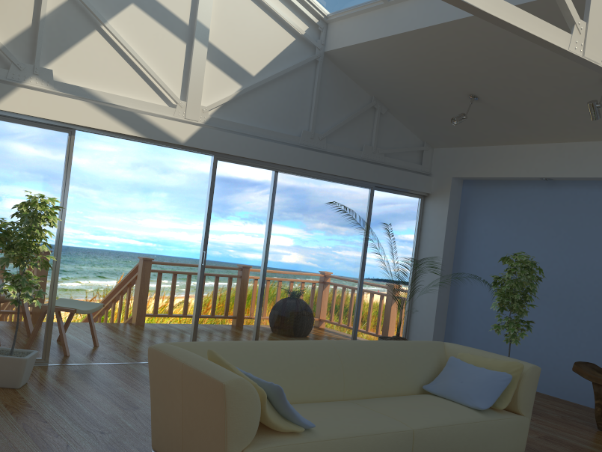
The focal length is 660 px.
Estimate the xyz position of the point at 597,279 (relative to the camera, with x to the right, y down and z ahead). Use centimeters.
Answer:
(288, 52, 635)

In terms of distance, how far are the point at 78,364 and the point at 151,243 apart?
7.09 m

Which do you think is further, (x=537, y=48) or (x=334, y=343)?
(x=537, y=48)

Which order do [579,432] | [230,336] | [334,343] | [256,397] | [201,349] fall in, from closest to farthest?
[256,397], [201,349], [334,343], [579,432], [230,336]

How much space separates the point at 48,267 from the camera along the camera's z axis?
482cm

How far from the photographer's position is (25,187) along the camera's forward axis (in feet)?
17.8

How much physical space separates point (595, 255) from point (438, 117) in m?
2.18

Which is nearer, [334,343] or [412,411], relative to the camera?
[412,411]

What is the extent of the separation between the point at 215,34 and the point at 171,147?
45.9 inches

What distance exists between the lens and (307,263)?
277 inches

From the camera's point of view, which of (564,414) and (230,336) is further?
(230,336)

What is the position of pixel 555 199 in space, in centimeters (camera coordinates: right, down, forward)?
(264, -28, 682)

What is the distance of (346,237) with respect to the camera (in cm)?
734

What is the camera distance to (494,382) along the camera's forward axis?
13.8 ft

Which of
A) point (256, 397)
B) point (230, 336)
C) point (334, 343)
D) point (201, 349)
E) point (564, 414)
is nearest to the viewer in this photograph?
point (256, 397)

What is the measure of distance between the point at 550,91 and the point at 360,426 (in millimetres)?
3810

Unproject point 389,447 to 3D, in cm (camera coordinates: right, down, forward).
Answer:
(47, 119, 351)

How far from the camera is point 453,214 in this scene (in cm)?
779

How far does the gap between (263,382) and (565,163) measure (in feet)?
14.9

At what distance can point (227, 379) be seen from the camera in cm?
299

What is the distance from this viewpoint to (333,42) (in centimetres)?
686

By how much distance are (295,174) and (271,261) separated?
36.7 inches

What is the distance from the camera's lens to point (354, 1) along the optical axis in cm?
647
